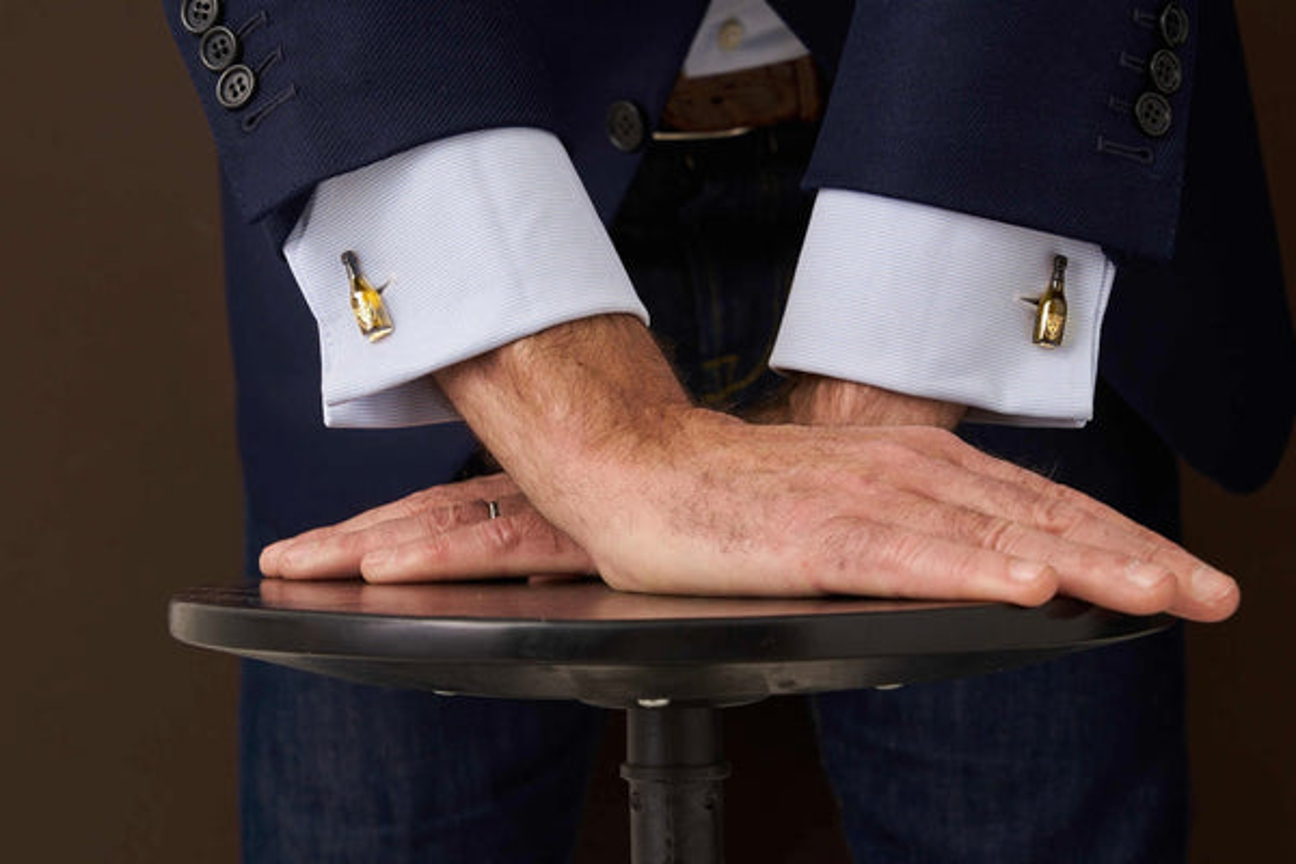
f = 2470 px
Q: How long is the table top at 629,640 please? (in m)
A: Roughly 0.269 m.
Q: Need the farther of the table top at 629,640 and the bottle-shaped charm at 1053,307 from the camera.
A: The bottle-shaped charm.
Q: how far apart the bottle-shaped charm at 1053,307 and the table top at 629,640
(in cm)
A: Roughly 29.0 cm.
